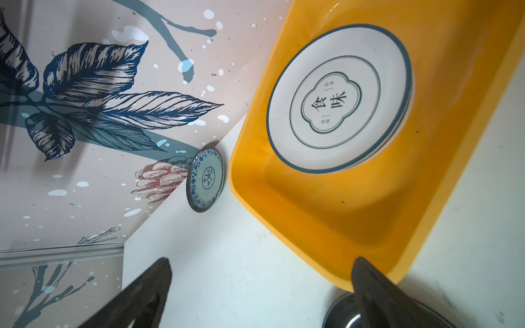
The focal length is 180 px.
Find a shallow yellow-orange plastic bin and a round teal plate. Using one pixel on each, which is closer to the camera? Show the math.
Shallow yellow-orange plastic bin: pixel (365, 211), depth ≈ 22.6 cm
Round teal plate: pixel (206, 169), depth ≈ 46.5 cm
Comparison: 22.6 < 46.5
Answer: shallow yellow-orange plastic bin
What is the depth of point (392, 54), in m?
0.187
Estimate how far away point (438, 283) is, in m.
0.177
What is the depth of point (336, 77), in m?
0.240
